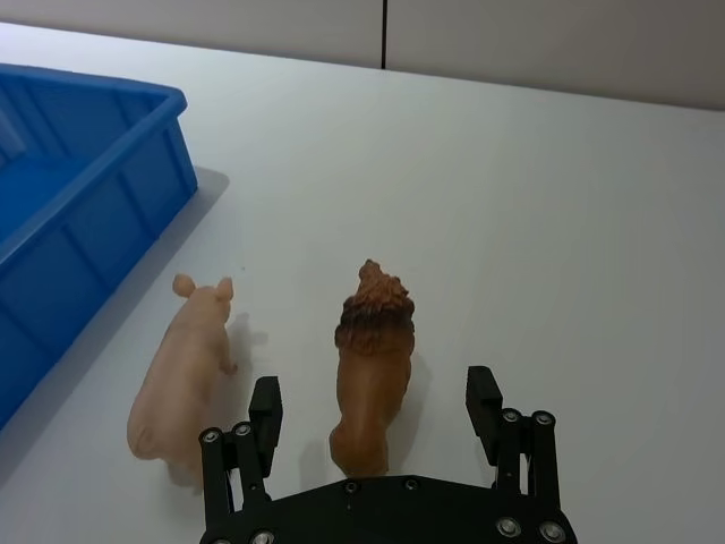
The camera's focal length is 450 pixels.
Depth of the blue box @ x=103, y=217 from the viewer? Give it in cm. Return JSON.
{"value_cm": 24.5}

Next, the distance between the reddish-brown doll @ x=370, y=360 and the peach doll @ x=187, y=380. Give it in cm. Return JSON.
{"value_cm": 7.5}

The peach doll @ x=187, y=380 or the table @ x=543, y=204, farther from camera? Return JSON.
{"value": "table"}

Has the reddish-brown doll @ x=370, y=360 got more than 30 cm of space between it and the camera? Return JSON.
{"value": false}

Find the depth of the spot at x=673, y=500. Give it in cm. Return JSON.
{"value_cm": 19.0}

Looking at this photo, would you say the spot at x=143, y=419 is nearer to the camera than the spot at x=435, y=381? Return JSON.
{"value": true}

